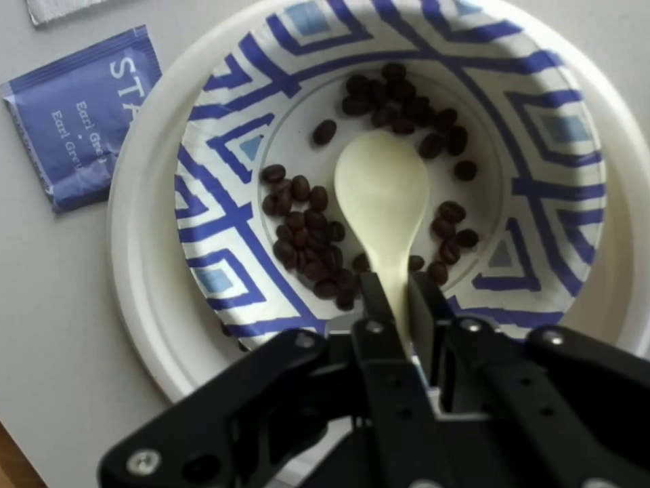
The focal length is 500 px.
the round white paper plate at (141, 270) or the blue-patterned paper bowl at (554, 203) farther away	round white paper plate
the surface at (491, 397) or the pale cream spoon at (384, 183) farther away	pale cream spoon at (384, 183)
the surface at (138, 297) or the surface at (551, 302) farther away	surface at (138, 297)
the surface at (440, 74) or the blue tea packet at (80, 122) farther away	blue tea packet at (80, 122)
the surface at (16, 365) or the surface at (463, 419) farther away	surface at (16, 365)
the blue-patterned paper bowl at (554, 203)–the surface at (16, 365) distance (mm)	277
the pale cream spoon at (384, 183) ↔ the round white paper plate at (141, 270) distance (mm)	114
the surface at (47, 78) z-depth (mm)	212
